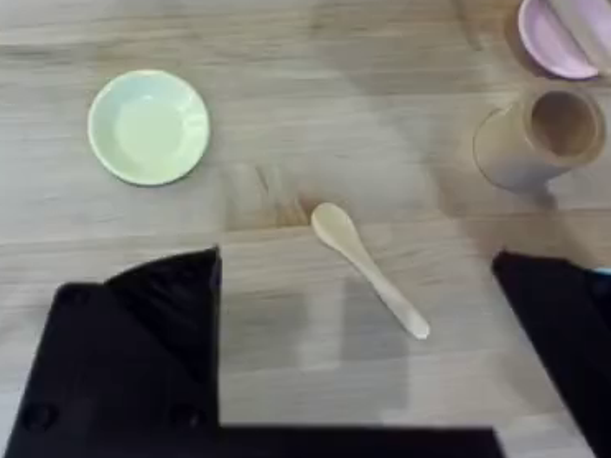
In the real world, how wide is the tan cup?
54 mm

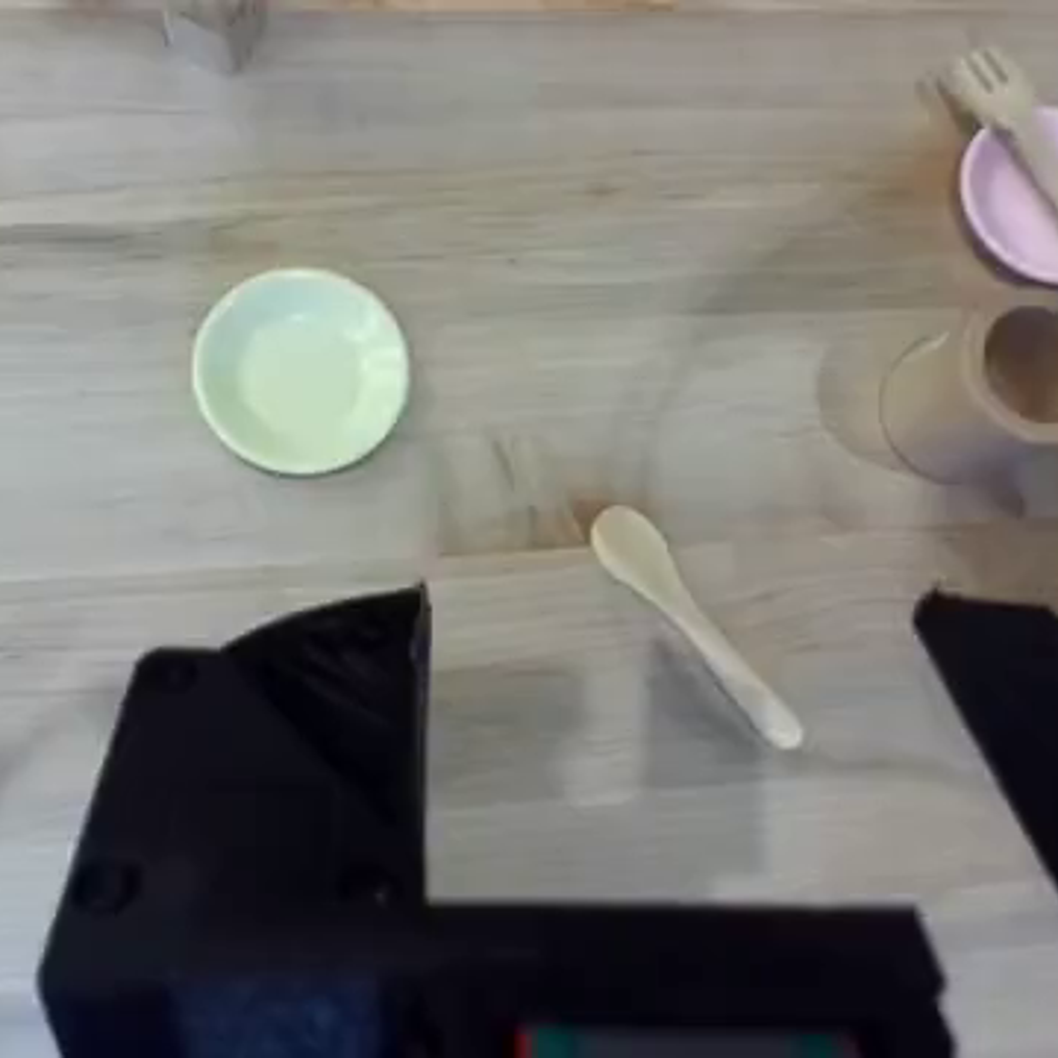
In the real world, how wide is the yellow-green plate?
80 mm

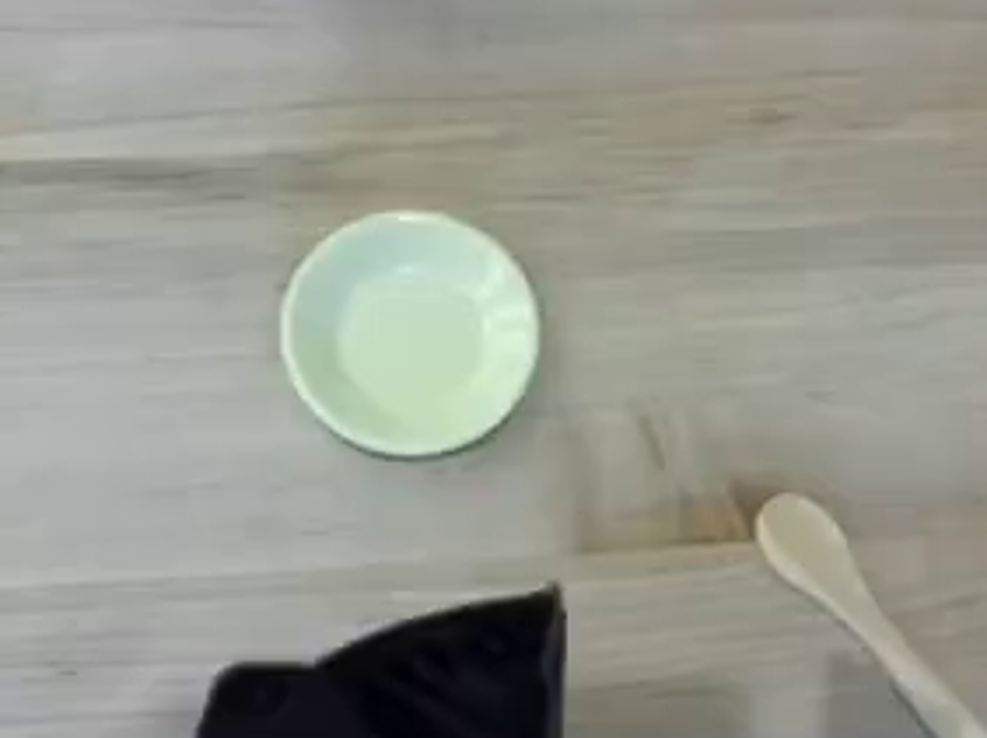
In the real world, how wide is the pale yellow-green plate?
80 mm

